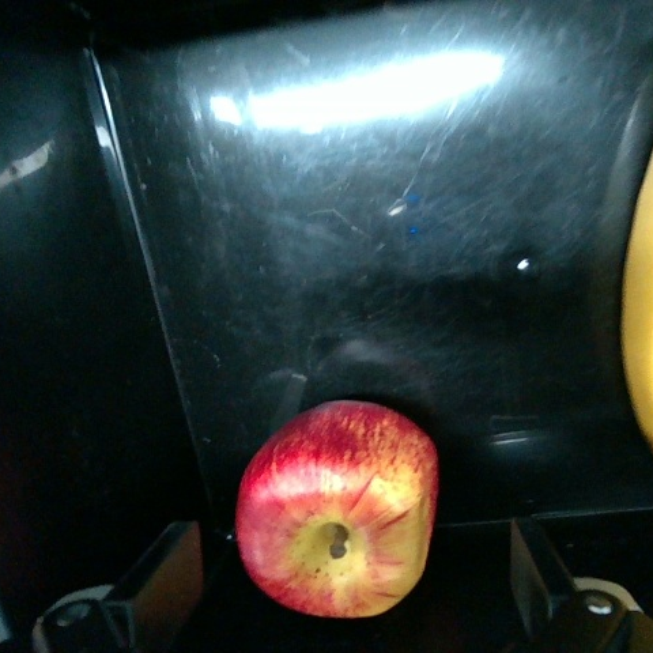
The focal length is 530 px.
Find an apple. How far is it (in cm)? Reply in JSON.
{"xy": [338, 493], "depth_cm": 16.2}
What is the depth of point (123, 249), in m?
0.198
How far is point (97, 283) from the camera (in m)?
0.182
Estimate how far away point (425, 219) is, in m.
0.199
